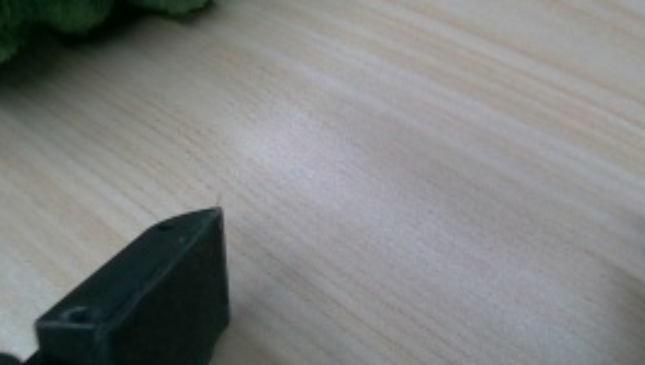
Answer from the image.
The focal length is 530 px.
the point at (276, 288) z distance from camera (centimetres): 10.7
the point at (232, 273) range from camera (centimetres): 10.9
distance to the point at (417, 1) minus distance to the point at (410, 212) (centimetres): 3.1
the point at (512, 100) range from camera (centimetres): 12.3
which farther the point at (200, 254) vs the point at (191, 71): point at (191, 71)
